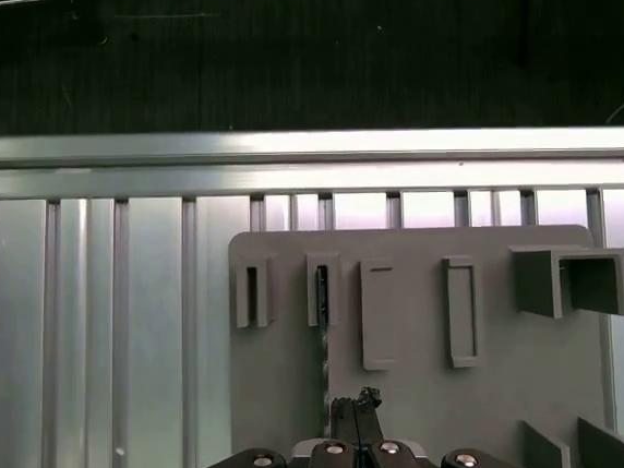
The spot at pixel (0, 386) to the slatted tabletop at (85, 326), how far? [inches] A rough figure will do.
Straight line: 2 in.
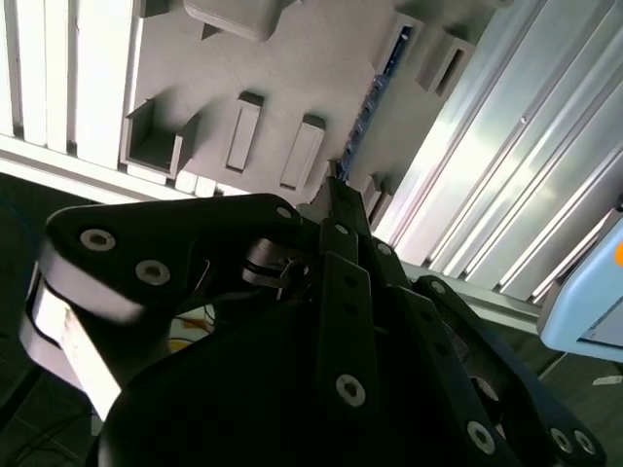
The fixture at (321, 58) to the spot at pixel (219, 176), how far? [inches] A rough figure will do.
Straight line: 5 in.
